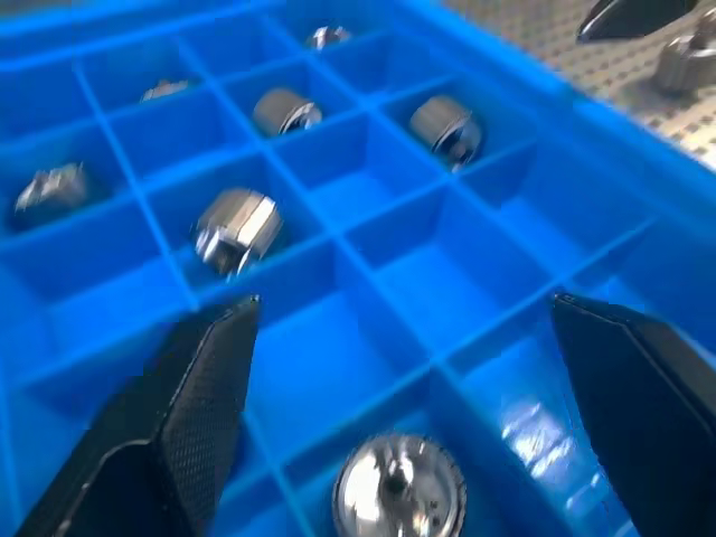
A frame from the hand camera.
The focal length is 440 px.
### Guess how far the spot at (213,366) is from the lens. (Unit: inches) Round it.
About 3 in.

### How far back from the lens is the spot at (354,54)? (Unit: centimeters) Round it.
About 24 cm.

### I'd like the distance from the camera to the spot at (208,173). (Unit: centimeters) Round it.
About 18 cm.

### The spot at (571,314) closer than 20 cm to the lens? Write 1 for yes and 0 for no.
1

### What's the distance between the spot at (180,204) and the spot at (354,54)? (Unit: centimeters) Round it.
About 13 cm.

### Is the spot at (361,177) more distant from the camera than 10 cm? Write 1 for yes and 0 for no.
1

